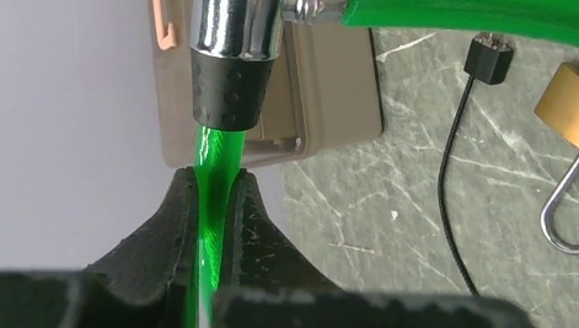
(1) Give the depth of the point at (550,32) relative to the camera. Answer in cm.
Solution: 13.0 centimeters
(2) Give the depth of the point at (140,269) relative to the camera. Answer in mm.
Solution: 80 millimeters
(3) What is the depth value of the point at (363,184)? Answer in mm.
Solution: 662 millimeters
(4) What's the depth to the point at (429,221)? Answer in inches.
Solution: 22.4 inches
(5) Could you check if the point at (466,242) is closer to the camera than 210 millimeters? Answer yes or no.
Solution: no
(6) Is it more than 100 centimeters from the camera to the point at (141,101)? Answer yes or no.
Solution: no
